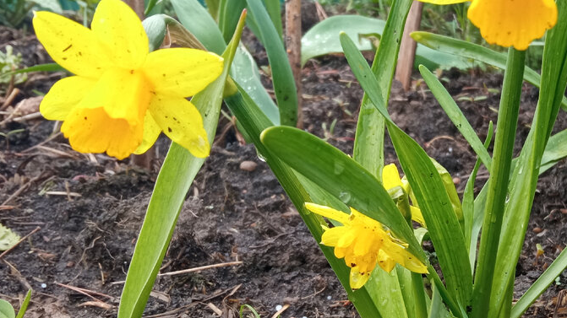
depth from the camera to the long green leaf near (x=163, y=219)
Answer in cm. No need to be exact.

about 27cm

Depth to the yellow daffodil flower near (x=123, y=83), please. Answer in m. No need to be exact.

about 0.24m

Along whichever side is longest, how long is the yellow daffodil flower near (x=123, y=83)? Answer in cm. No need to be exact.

about 7cm

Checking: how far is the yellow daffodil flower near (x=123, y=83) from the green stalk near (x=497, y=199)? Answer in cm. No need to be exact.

about 14cm

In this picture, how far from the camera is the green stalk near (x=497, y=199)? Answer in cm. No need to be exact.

about 28cm

